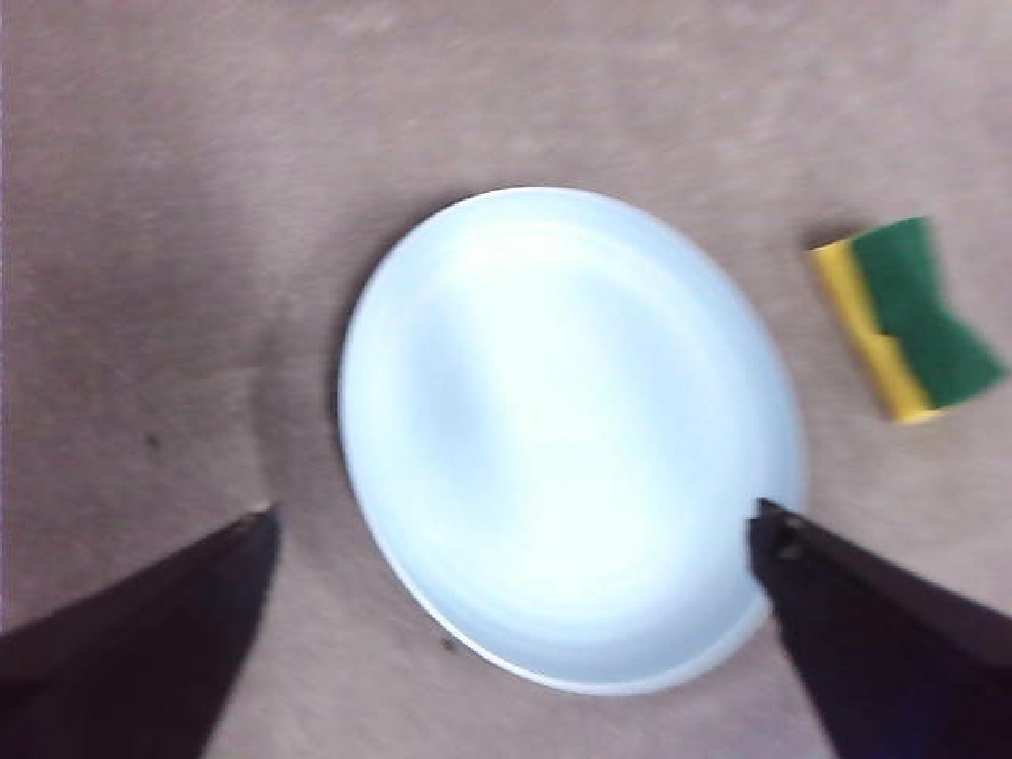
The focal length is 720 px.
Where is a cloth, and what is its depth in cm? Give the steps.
Location: (911, 318)
Edges: (866, 231), (953, 405)
Span in the image = √((953 − 866)² + (405 − 231)²) = 195 px
Actual span ≈ 9.8 cm
Distance = focal length × actual span / span in the image = 720 × 9.8 / 195 = 36.2 cm
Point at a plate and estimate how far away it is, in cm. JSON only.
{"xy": [568, 437], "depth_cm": 30.5}
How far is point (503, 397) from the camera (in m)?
0.299
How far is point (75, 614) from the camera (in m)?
0.091
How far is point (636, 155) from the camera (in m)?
0.376
